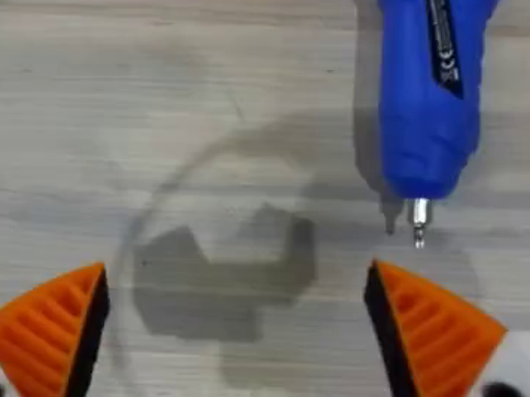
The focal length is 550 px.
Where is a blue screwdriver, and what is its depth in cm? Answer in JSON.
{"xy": [433, 21], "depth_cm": 24.0}
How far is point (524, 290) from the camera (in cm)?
30.1
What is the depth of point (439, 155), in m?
0.249
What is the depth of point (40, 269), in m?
0.310
